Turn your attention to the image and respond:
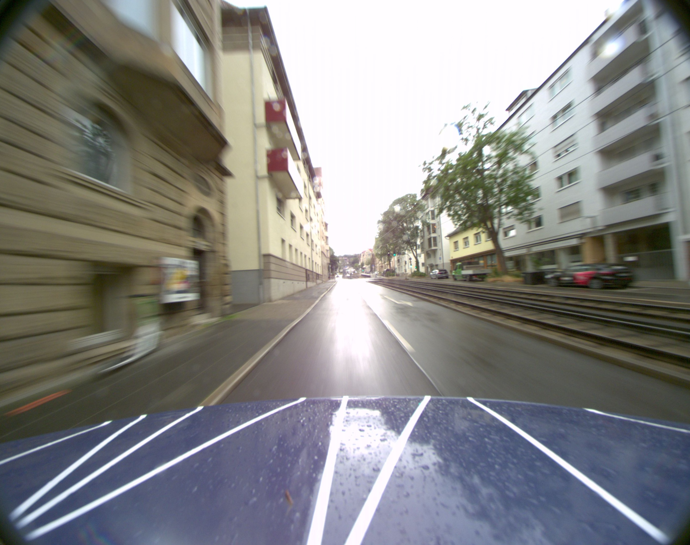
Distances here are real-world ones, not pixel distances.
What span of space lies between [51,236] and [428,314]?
9886mm

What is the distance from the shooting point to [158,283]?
523 centimetres

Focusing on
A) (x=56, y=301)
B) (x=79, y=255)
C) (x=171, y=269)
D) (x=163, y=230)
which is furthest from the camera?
(x=163, y=230)

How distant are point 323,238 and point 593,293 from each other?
40.0 meters

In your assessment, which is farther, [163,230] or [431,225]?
[431,225]

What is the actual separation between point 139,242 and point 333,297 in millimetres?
12412

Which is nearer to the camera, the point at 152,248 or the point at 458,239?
the point at 152,248

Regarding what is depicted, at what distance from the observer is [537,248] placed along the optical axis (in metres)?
23.3

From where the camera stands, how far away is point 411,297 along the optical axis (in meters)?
14.8

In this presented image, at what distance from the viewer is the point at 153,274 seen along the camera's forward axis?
17.1 feet

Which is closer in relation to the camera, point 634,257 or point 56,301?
point 56,301

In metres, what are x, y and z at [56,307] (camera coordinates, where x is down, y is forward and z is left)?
(0.47, 3.53, 4.23)

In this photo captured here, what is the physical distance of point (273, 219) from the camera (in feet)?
47.1

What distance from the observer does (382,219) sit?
49.5 m

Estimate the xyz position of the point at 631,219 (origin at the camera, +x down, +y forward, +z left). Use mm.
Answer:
(-3501, 15383, -18077)

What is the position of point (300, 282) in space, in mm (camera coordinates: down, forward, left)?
(642, 21545, 4047)

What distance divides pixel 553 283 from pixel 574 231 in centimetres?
648

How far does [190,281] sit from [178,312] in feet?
2.66

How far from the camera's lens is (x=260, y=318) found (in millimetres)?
9147

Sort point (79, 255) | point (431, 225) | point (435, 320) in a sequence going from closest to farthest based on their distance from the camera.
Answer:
point (79, 255)
point (435, 320)
point (431, 225)

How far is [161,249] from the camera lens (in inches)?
226

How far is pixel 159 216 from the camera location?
5709 millimetres

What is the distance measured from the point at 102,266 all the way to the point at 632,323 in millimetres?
12435
